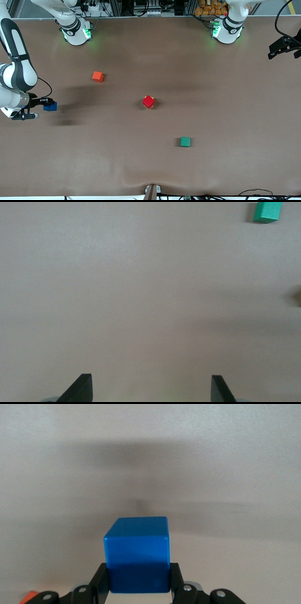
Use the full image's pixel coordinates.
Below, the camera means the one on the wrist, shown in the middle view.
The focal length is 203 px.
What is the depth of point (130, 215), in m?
0.580
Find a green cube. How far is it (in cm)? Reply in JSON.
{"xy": [267, 210], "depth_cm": 53.8}
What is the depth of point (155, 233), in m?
0.591
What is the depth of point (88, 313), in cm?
64.7
